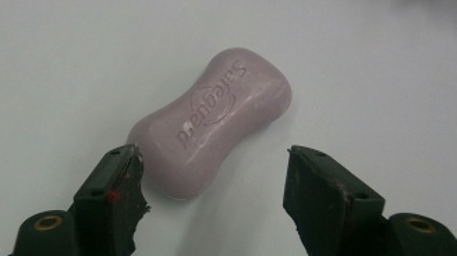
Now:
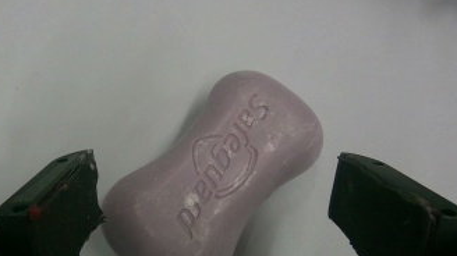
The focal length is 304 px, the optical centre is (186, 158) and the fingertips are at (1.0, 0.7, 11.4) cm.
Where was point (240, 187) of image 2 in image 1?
[221, 119]
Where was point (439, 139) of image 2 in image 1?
[395, 104]
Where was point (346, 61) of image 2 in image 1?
[322, 44]
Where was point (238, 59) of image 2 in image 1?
[236, 40]
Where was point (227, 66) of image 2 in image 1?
[226, 44]
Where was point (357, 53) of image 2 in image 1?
[333, 39]
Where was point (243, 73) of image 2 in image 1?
[233, 48]
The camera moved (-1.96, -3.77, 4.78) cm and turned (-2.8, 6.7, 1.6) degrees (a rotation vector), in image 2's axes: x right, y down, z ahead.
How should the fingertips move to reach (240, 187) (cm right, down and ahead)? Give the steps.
In image 1: (221, 119)
Lens distortion: small
Corrected for the turn = (221, 119) rotated by (2.8, -6.7, -1.6) degrees = (184, 104)
Parallax in y = 104 − 187 = -83 px
Pixels from centre = 104 − 158 = -54 px
Depth = (focal length × move down − pixels from centre × move ahead) / parallax = (304 × (-3.77) − (-54) × 4.78) / (-83) = (-1146.08 − (-258.12)) / (-83) = -887.96 / (-83) = 10.7 cm
Right of the camera = (x − centre x) × depth / focal length = (240 − 186) × 10.7 / 304 = 1.9 cm
Down from the camera = (y − centre y) × depth / focal length = (187 − 158) × 10.7 / 304 = 1.0 cm
Offset = (right, down, depth) − fingertips = (1.9, 1.0, 10.7) − (1.0, 0.7, 11.4) = (0.9, 0.3, -0.7) cm
If I closed now, would that point be between the fingertips? yes
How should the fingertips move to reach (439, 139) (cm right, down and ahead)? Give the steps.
In image 1: (395, 104)
Lens distortion: small
Corrected for the turn = (395, 104) rotated by (2.8, -6.7, -1.6) degrees = (346, 88)
Parallax in x = 346 − 439 = -93 px
Pixels from centre = 346 − 186 = 160 px
Depth = (focal length × move right − pixels from centre × move ahead) / parallax = (304 × (-1.96) − 160 × 4.78) / (-93) = (-595.84 − 764.8) / (-93) = -1360.64 / (-93) = 14.6 cm
Right of the camera = (x − centre x) × depth / focal length = (439 − 186) × 14.6 / 304 = 12.2 cm
Down from the camera = (y − centre y) × depth / focal length = (139 − 158) × 14.6 / 304 = -0.9 cm
Offset = (right, down, depth) − fingertips = (12.2, -0.9, 14.6) − (1.0, 0.7, 11.4) = (11.2, -1.6, 3.2) cm
If I closed now, would that point be between the fingertips? no
